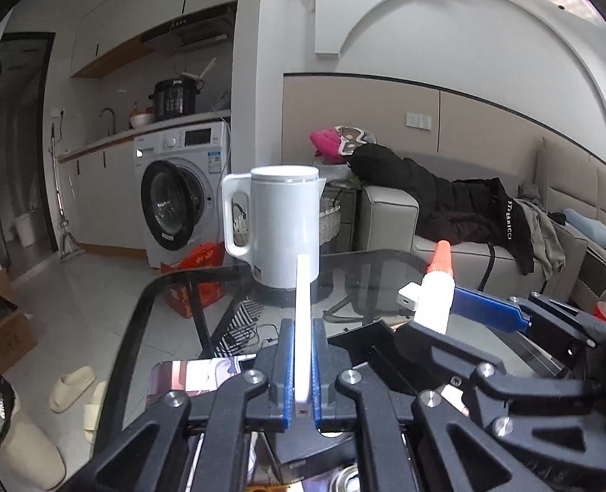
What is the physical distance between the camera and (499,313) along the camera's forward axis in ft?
0.369

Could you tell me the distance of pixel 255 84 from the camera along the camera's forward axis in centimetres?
100.6

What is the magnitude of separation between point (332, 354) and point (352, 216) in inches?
50.19

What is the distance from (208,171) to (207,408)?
1.241m

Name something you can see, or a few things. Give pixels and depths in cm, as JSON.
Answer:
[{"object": "sofa", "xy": [462, 256], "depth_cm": 91.1}, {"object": "thin white remote", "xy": [303, 328], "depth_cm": 10.8}]

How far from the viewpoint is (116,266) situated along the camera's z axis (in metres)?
1.453

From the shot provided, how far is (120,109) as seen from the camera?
161.3 centimetres

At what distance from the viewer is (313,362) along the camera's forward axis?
87 mm

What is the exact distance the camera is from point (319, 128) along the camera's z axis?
1.531 metres

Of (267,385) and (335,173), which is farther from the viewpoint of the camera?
(335,173)

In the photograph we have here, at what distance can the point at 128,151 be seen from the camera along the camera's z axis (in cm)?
125.8

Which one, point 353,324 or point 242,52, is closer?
point 353,324

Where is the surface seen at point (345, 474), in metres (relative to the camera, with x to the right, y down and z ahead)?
(0.038, 0.201, 0.158)

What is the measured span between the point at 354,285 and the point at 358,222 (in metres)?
0.837

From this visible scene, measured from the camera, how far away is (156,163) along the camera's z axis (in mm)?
1075

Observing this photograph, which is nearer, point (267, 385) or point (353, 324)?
point (267, 385)

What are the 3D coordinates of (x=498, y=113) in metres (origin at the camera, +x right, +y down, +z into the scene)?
(1.357, -0.952, 1.233)

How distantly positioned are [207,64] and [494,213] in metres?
2.037
